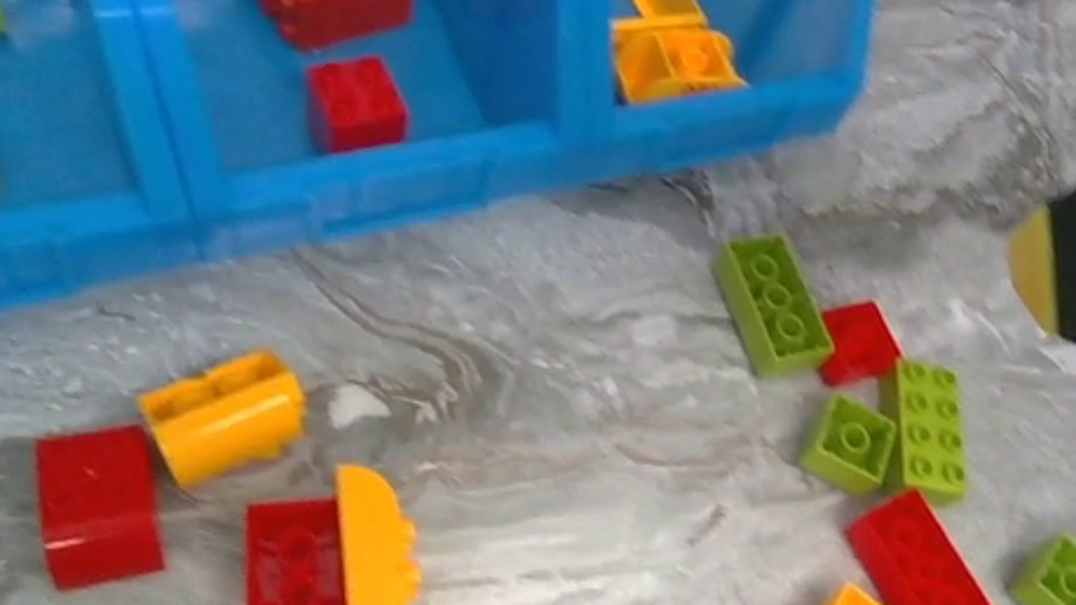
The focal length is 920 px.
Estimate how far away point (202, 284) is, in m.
0.360
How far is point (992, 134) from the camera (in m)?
0.558
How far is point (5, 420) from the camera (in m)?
0.315
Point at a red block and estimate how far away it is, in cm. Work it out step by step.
Position in the image: (97, 512)
Edges: (88, 433), (106, 580)
Span in the image = √((106 - 88)² + (580 - 433)²) = 148 px
True span ≈ 4.9 cm
Depth = focal length × true span / span in the image = 920 × 4.9 / 148 = 30.5 cm
